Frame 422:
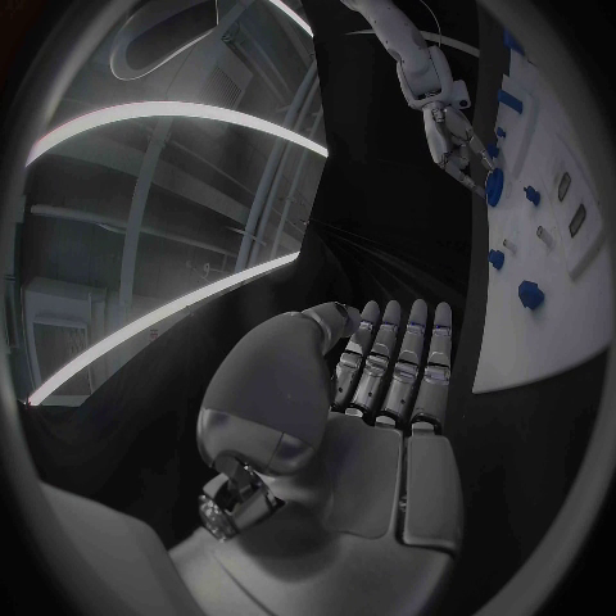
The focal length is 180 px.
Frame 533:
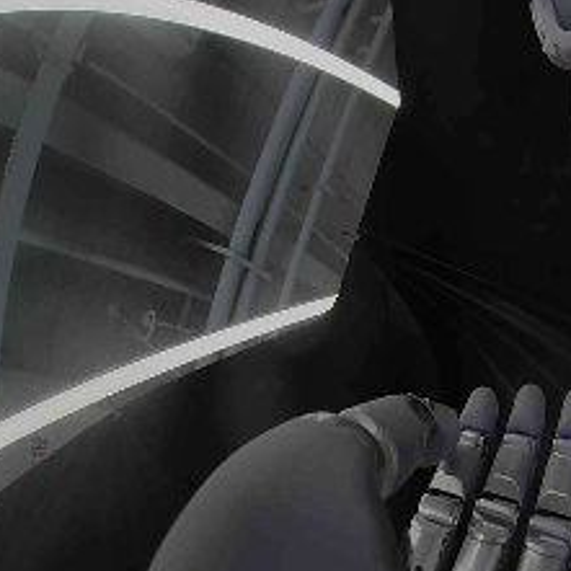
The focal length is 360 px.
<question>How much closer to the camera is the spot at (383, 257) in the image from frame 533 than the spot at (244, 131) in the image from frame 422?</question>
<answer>0.43 m</answer>
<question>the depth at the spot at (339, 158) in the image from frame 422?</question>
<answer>1.31 m</answer>
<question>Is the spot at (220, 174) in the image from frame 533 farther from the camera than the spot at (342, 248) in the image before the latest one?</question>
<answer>yes</answer>
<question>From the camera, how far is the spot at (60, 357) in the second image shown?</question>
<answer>2.15 m</answer>
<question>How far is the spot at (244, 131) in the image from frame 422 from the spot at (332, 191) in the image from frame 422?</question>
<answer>1.65 m</answer>
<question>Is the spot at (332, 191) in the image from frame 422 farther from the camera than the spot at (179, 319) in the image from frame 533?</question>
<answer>no</answer>
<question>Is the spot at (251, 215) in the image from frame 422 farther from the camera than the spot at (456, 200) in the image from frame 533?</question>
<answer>yes</answer>
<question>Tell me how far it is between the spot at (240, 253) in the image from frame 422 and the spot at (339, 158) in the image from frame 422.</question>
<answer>1.67 m</answer>
